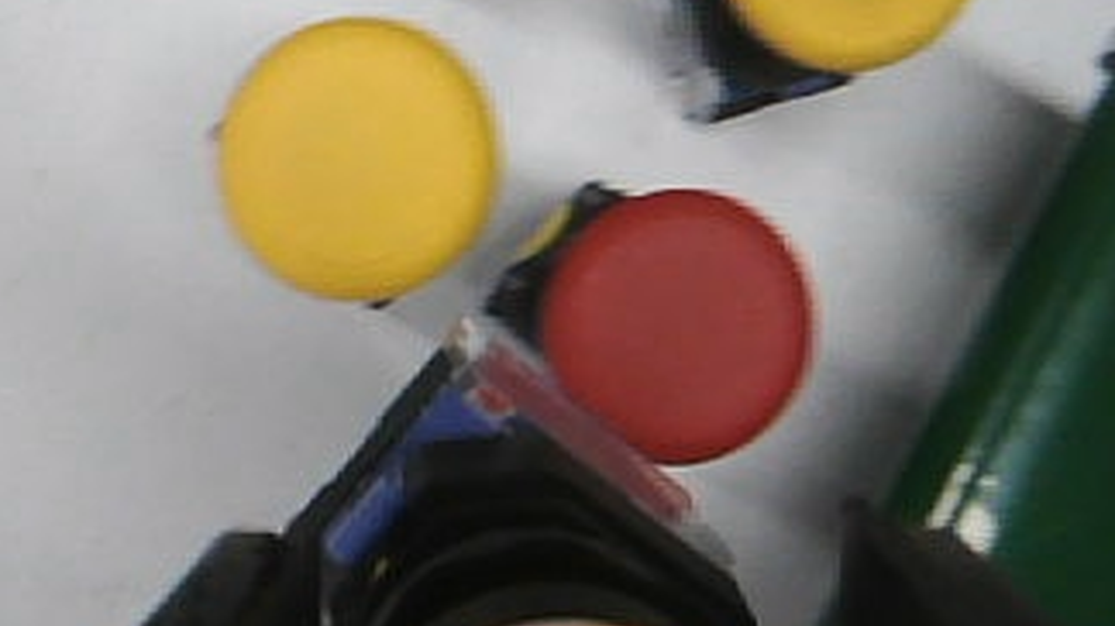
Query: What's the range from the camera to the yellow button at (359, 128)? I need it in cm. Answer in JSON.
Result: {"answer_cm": 22.8}
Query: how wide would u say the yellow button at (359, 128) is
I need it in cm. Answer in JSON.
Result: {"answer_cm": 3.6}
